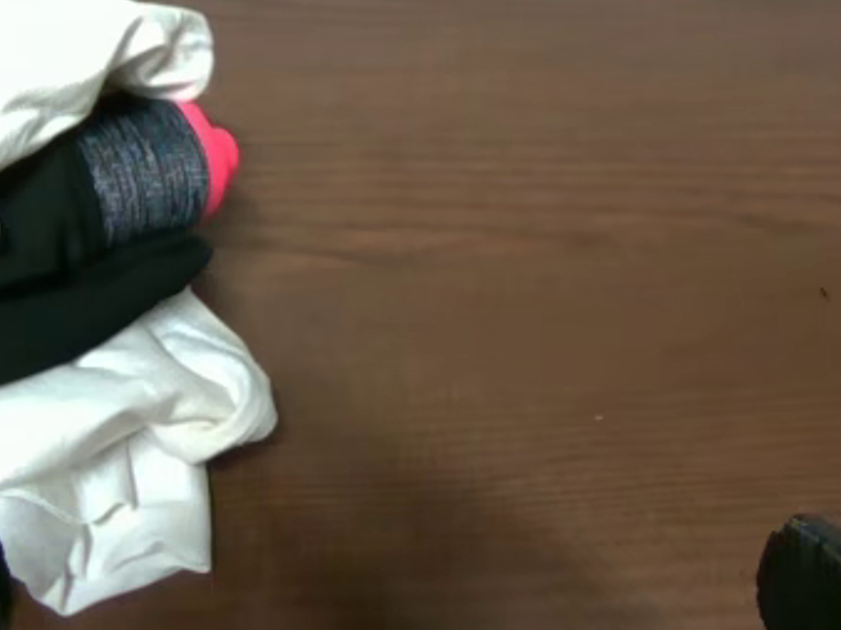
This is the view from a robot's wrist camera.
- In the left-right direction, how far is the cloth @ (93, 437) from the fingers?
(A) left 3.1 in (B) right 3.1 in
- A
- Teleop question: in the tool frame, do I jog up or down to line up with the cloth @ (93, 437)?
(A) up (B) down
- B
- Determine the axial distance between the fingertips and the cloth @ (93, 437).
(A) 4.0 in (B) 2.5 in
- A
